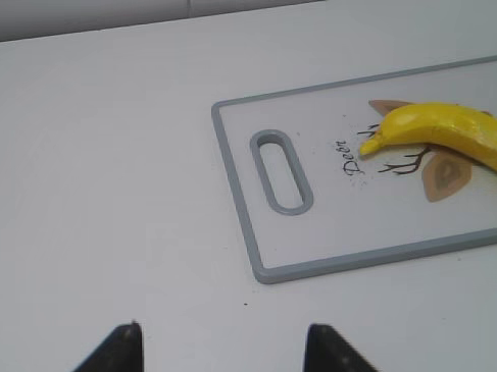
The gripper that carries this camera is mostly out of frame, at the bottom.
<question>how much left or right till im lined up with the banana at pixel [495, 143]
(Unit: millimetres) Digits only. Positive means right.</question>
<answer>230</answer>
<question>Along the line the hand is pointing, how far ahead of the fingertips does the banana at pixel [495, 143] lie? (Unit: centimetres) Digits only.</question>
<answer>32.0</answer>
